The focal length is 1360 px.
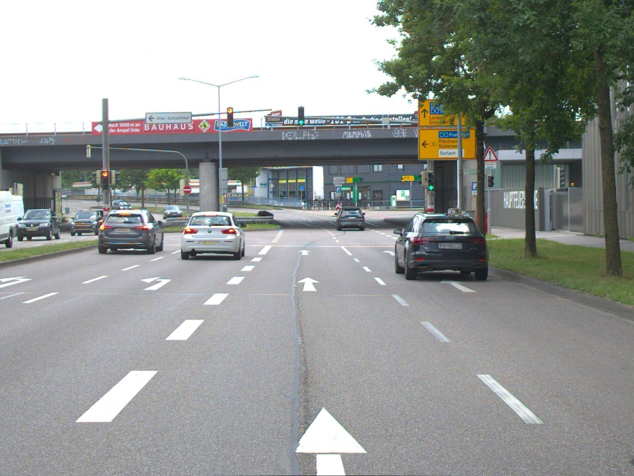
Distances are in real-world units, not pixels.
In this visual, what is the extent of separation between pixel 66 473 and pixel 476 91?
35.3 meters

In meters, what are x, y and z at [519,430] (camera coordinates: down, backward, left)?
(1.34, -9.48, -1.41)

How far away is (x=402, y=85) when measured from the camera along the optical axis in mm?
44479

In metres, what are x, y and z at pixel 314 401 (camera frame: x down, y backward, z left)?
(1.29, -10.82, 0.02)

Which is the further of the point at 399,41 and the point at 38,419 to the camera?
the point at 399,41

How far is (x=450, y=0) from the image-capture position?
85.7ft

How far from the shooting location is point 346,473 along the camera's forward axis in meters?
7.88

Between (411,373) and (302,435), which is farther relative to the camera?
(411,373)

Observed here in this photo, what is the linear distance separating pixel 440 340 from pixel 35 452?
8056 millimetres

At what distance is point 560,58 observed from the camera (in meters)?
27.6

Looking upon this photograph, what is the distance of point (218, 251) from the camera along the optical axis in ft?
132

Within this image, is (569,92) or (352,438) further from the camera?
(569,92)

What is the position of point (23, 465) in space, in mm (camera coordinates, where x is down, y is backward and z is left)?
(1327, -7987, 1724)

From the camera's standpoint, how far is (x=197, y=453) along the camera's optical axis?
850 cm

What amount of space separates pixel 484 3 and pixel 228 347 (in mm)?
11469

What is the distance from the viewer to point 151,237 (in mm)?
43714

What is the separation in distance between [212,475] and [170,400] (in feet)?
10.1

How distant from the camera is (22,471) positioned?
7.87 meters

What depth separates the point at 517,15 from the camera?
29.0 m

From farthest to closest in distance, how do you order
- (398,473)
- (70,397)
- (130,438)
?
(70,397), (130,438), (398,473)

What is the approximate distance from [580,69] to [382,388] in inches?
775

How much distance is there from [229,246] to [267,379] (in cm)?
2769

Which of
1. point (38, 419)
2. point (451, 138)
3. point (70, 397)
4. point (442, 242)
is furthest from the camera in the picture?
point (451, 138)
